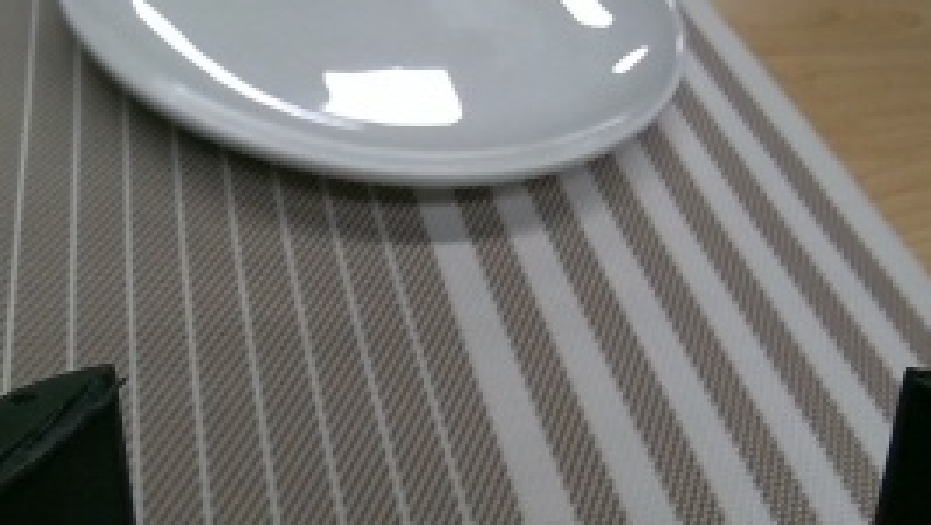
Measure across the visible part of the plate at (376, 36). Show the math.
True size: about 17.5 cm
Opposite edges: (96, 57), (680, 57)
Apparent size = 680 - 96 = 584 px
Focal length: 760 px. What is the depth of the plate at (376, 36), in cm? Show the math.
Depth = focal length * true size / apparent size = 760 * 17.5 / 584 = 22.8 cm
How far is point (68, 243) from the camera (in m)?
0.183
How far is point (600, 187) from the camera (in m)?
0.228
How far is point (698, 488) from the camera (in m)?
0.171
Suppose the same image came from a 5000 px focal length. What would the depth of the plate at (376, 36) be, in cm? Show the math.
Depth = focal length * true size / apparent size = 5000 * 17.5 / 584 = 149.8 cm
